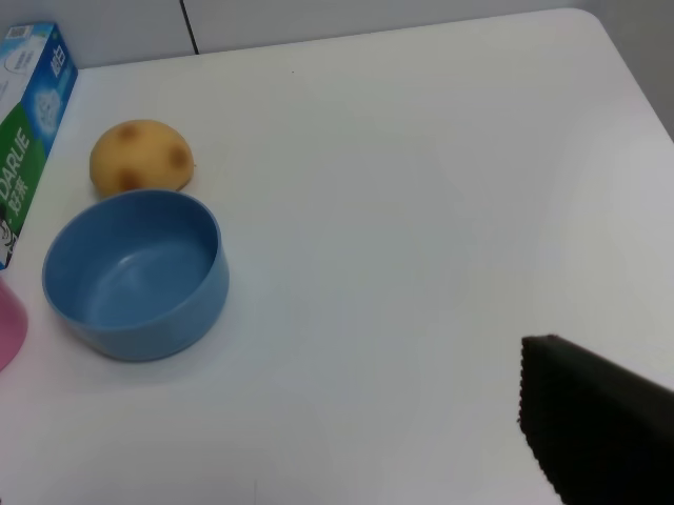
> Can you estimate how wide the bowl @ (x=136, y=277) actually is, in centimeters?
About 10.8 cm.
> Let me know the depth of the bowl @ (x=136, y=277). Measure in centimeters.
About 45.6 cm.
